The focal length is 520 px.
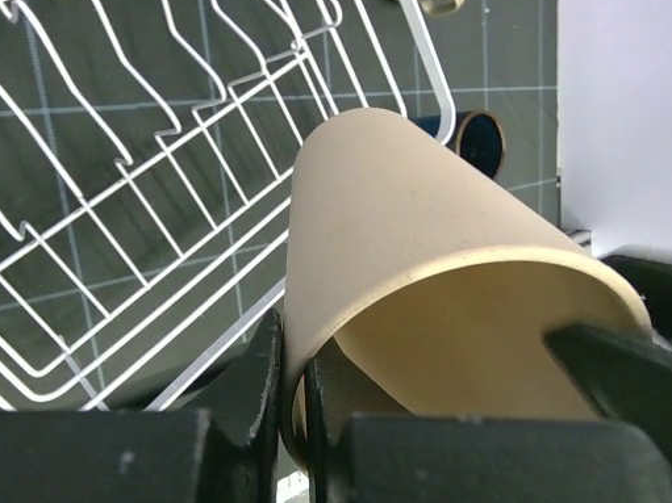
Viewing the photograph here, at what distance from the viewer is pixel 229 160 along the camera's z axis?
1.211 ft

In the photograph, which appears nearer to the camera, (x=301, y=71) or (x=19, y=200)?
(x=19, y=200)

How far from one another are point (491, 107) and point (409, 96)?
124 millimetres

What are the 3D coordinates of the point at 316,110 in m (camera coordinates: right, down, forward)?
(-0.016, -0.112, 0.413)

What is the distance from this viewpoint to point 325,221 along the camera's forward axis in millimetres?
135

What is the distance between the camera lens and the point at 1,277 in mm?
282

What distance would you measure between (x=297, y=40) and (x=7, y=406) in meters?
0.319

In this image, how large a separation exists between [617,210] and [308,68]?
48.8 centimetres

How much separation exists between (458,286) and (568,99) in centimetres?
57.4

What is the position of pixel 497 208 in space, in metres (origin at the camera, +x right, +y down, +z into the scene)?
(0.035, -0.009, 0.115)

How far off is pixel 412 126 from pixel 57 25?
230 mm

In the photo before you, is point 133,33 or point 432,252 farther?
point 133,33

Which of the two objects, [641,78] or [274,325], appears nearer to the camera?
[274,325]

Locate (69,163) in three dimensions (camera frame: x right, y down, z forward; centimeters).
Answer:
(-16.1, -5.3, 30.1)

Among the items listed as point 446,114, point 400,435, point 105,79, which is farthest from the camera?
point 446,114

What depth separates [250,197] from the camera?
1.257ft

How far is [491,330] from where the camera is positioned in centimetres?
16.4

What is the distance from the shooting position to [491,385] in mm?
157

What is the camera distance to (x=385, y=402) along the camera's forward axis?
0.086 meters

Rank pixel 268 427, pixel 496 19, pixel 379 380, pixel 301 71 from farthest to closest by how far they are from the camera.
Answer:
pixel 496 19, pixel 301 71, pixel 379 380, pixel 268 427

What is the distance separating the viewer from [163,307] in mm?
348

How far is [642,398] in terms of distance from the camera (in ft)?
0.358

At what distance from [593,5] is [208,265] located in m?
0.575
